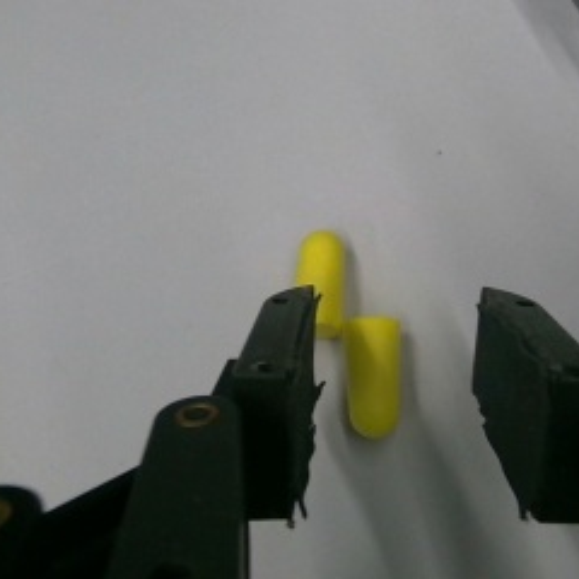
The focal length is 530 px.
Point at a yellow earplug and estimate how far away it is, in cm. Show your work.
Location: (372, 331)
Edge pixels: (372, 317), (372, 437)
Span in the image = 437 - 317 = 120 px
True span ≈ 2.5 cm
Depth = focal length × true span / span in the image = 530 × 2.5 / 120 = 11.0 cm
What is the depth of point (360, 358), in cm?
11.0
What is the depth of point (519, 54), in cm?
14.2
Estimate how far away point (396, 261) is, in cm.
12.6
